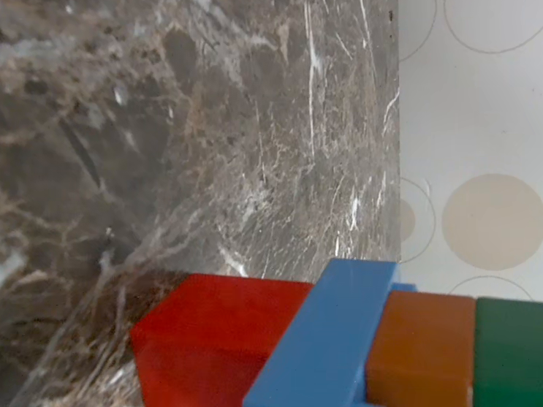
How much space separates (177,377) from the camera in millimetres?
117

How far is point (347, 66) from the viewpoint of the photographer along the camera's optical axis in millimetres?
316

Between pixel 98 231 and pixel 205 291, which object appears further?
pixel 205 291

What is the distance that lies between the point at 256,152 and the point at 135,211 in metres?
0.08

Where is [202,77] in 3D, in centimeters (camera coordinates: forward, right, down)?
(15.1, -2.2, -3.6)

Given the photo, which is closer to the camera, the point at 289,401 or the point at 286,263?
the point at 289,401

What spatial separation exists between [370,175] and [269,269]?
0.702 ft

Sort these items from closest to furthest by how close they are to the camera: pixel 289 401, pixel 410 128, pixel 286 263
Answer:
pixel 289 401 < pixel 286 263 < pixel 410 128

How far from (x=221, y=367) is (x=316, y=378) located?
27mm

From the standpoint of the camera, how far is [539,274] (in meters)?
0.57

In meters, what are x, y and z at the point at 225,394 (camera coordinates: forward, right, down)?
(0.112, -0.011, 0.042)

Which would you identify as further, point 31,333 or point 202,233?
point 202,233

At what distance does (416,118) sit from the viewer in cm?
58.3

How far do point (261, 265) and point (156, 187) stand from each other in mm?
78

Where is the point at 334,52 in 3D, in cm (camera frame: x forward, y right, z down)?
(28.9, 3.5, -8.1)

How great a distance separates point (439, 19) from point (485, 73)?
74 mm

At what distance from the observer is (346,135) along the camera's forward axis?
32.0cm

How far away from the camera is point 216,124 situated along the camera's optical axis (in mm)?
160

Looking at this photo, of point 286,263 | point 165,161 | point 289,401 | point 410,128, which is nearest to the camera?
point 289,401

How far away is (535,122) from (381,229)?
0.750 feet

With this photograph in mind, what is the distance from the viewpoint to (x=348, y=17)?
31.8 centimetres

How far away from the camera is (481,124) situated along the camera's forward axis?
561mm

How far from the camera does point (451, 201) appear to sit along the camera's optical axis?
23.21 inches
